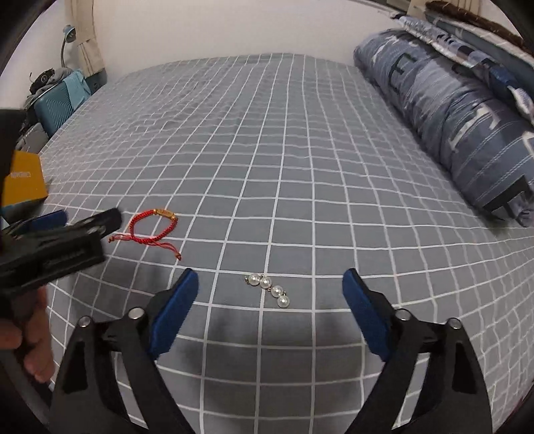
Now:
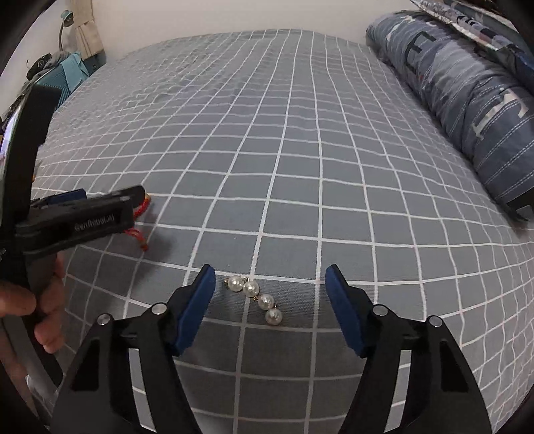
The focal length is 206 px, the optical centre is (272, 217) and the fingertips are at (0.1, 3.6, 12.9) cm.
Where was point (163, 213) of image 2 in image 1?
[190, 229]
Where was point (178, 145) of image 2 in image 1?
[194, 172]
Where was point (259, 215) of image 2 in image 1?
[268, 229]
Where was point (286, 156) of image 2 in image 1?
[285, 182]
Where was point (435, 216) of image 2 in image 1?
[408, 224]
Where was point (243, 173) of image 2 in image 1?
[252, 197]
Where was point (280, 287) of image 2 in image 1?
[287, 281]
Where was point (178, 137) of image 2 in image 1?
[193, 165]
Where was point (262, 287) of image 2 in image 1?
[274, 281]
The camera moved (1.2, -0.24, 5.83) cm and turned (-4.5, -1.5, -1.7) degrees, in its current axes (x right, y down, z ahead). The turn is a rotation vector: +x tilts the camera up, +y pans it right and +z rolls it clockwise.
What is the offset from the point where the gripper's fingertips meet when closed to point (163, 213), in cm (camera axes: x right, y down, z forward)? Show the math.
Match in image 1: (190, 229)
Lens distortion: too large to triangulate
Estimated depth ≈ 17.6 cm
Right of the camera ≈ -10.4 cm
Down from the camera ≈ -0.4 cm
From the fingertips = (right, down, depth) - fingertips = (-10.4, -0.4, 17.6) - (0.1, 3.6, 12.9) = (-10.5, -4.0, 4.7) cm
Between the fingers? no
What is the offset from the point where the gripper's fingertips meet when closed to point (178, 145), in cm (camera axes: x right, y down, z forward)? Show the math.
Match in image 1: (194, 172)
Lens distortion: too large to triangulate
Estimated depth ≈ 24.1 cm
Right of the camera ≈ -12.5 cm
Down from the camera ≈ -9.5 cm
From the fingertips = (right, down, depth) - fingertips = (-12.5, -9.5, 24.1) - (0.1, 3.6, 12.9) = (-12.6, -13.1, 11.2) cm
Between the fingers? no
